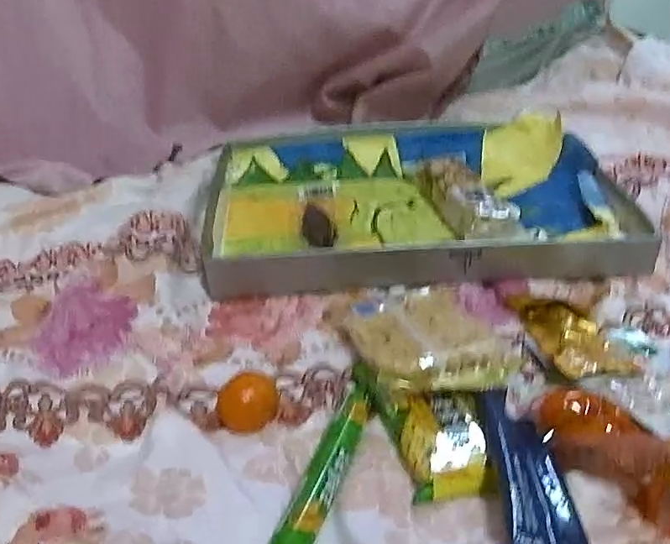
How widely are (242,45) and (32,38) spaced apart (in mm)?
269

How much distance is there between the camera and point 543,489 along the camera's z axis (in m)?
0.27

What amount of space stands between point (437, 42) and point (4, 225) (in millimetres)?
551

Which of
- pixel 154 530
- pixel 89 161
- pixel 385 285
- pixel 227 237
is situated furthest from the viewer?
pixel 89 161

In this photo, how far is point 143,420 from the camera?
327mm

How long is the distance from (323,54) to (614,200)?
1.433ft

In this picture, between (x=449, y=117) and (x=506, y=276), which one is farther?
(x=449, y=117)

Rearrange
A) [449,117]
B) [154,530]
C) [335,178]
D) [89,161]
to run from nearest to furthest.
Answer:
[154,530] < [335,178] < [89,161] < [449,117]

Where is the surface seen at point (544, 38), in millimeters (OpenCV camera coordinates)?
(358, -407, 965)

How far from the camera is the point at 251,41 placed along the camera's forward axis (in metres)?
0.77

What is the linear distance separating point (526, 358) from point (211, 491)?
0.22 m

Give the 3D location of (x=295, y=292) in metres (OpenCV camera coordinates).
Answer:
(-0.028, 0.015, 0.453)

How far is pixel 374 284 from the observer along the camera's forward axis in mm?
453

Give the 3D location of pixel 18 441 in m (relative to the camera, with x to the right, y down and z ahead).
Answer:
(-0.180, 0.092, 0.312)

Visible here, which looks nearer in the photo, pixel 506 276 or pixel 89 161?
pixel 506 276

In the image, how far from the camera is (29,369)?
0.36m

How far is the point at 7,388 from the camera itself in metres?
0.35

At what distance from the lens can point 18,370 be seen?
0.36 meters

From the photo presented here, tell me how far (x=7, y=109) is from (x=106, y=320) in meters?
0.44

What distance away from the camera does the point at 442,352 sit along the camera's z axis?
345 millimetres

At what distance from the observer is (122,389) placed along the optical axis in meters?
0.35

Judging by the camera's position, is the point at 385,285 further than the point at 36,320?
Yes

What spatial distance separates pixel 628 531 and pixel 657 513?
0.02 metres
